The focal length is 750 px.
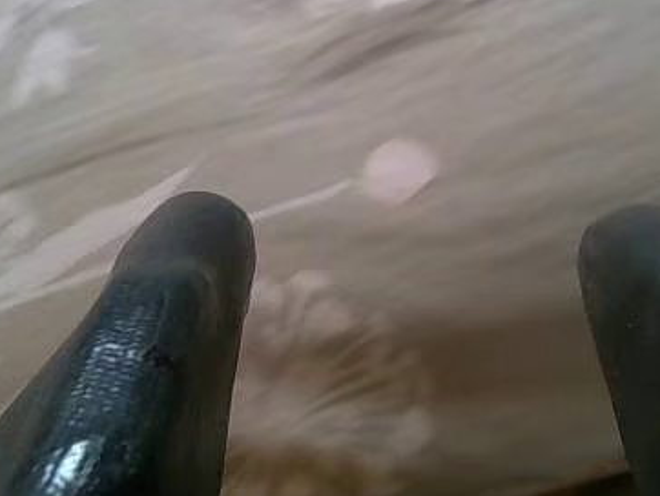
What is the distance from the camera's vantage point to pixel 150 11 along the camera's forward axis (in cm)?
26.5

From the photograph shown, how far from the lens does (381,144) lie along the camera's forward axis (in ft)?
0.73

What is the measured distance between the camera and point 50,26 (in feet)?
0.90

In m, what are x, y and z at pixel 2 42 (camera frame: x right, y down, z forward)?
(-0.125, -0.078, 0.279)

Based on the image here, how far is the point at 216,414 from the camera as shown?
8.0 cm

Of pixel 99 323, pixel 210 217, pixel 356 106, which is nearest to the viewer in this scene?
pixel 99 323

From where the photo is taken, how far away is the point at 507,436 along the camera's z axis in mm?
220

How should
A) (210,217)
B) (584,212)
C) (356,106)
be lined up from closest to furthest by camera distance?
(210,217) → (584,212) → (356,106)

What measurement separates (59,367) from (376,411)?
0.529ft

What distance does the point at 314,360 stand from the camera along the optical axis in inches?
8.48

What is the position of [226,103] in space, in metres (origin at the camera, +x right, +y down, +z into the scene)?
(-0.034, -0.048, 0.242)

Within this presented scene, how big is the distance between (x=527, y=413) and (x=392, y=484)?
4.6 cm

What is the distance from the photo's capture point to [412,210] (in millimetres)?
213

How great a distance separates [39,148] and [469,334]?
0.524 feet

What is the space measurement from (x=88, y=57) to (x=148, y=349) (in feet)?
0.74

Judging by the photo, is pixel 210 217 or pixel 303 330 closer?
pixel 210 217

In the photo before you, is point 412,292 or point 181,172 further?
point 181,172

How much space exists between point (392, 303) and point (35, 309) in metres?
0.11

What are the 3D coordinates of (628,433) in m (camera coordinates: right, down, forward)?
(0.037, 0.023, 0.090)

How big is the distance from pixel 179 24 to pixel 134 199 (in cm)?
6.8

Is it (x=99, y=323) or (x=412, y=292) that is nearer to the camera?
(x=99, y=323)

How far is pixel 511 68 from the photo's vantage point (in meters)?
0.22

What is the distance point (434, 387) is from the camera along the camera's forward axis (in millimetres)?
214
